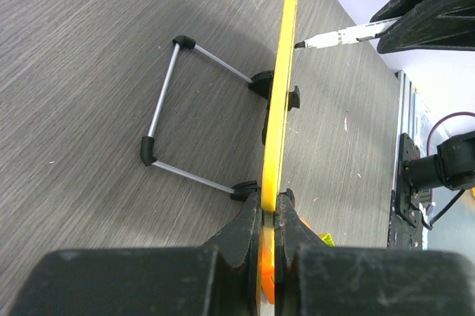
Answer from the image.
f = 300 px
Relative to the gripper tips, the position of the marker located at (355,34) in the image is higher.
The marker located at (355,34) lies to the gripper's right.
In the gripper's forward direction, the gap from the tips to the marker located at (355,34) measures 9.7 centimetres.
